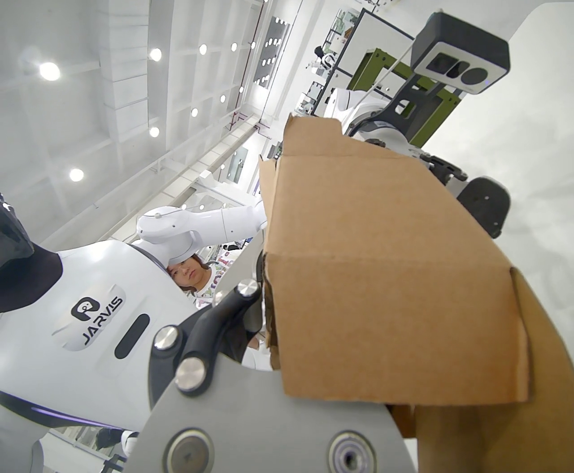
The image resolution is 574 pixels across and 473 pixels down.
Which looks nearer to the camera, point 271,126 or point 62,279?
point 62,279

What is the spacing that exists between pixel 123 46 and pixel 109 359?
16.836 feet

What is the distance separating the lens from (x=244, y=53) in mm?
6065

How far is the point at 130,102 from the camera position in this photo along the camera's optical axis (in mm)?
3962

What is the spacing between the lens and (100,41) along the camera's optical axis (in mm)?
3082

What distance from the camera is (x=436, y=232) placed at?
2.99 inches

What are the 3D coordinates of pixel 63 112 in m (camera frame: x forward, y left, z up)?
(3.090, 3.494, 1.800)

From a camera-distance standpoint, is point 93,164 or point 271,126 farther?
point 271,126

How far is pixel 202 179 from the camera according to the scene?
18.715 feet

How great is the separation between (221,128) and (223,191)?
2.249 m

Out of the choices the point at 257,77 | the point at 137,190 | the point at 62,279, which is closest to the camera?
the point at 62,279

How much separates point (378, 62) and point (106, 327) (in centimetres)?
100.7

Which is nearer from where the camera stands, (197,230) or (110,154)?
(197,230)

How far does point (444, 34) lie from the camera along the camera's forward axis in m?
0.132

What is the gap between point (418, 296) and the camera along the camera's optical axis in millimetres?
61

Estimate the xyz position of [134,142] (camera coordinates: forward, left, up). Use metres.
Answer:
(4.361, 3.132, 1.756)

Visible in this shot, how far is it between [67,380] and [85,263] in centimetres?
17.8

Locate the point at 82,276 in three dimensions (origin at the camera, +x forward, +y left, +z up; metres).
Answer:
(0.321, 0.319, -0.080)

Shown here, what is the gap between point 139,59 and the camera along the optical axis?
3.715 m

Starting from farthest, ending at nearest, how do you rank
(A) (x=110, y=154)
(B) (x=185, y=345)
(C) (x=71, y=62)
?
(A) (x=110, y=154)
(C) (x=71, y=62)
(B) (x=185, y=345)

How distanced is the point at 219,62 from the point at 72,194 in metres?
4.659

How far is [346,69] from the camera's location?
127.4cm

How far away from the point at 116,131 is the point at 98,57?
1.225 metres
